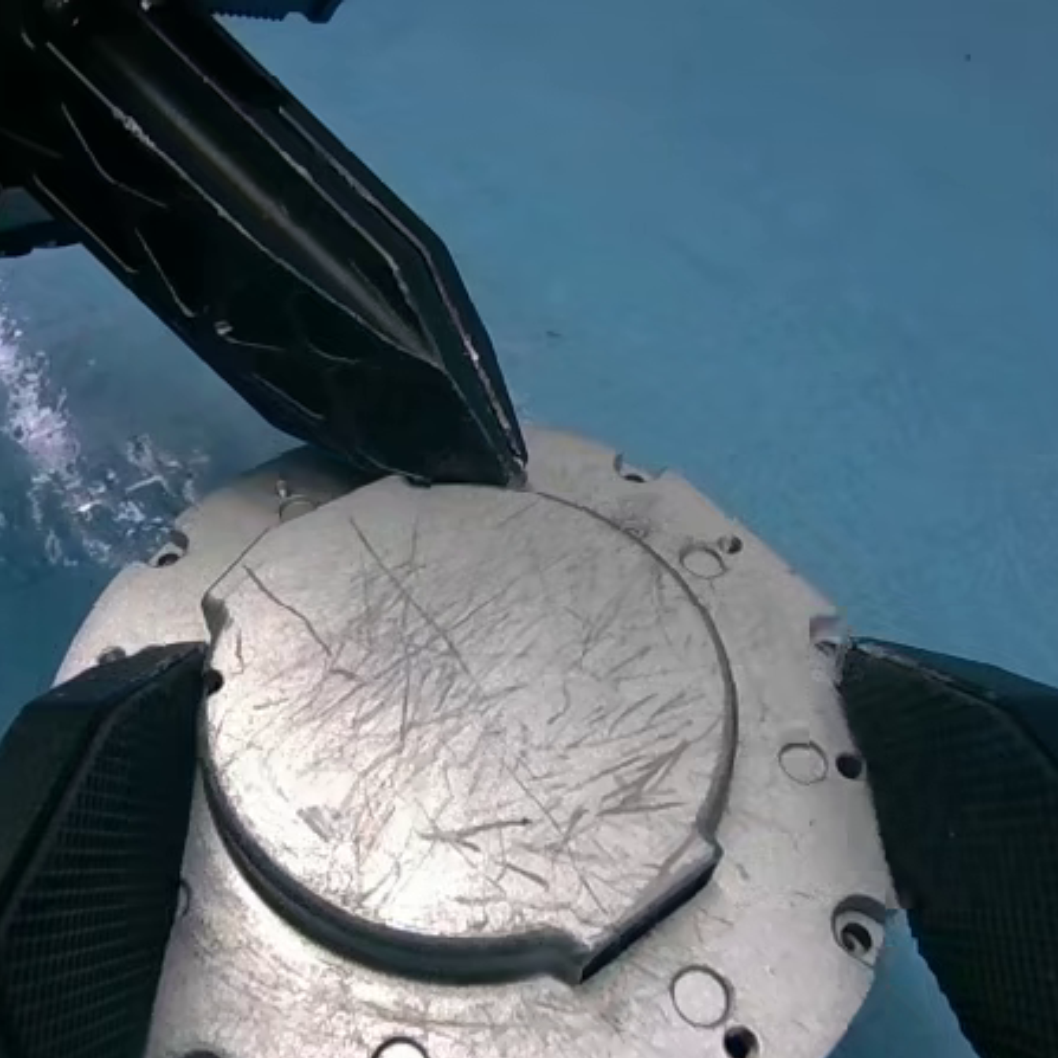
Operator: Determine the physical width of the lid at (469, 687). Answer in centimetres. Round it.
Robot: approximately 5 cm
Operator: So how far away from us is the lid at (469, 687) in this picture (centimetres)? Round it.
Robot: approximately 10 cm
